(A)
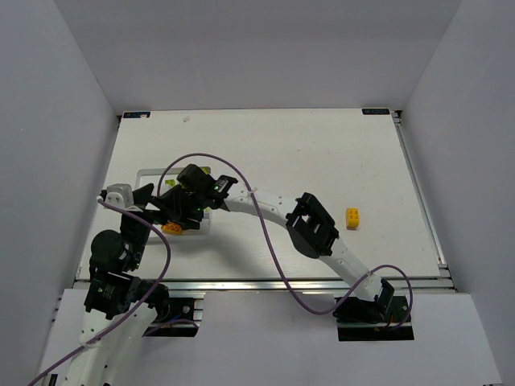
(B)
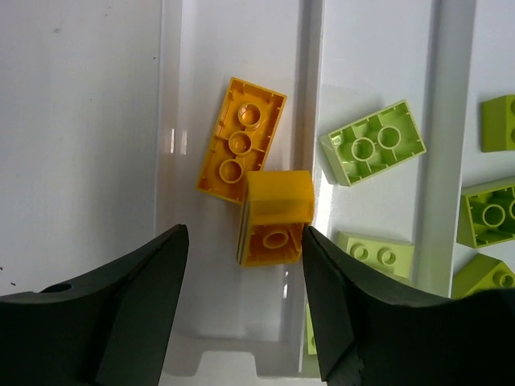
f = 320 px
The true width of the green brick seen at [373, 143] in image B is 3.2cm.
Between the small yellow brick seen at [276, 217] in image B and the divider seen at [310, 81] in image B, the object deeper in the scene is the divider.
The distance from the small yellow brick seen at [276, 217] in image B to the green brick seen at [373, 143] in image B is 7.4cm.
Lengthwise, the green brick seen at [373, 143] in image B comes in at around 5.0cm.
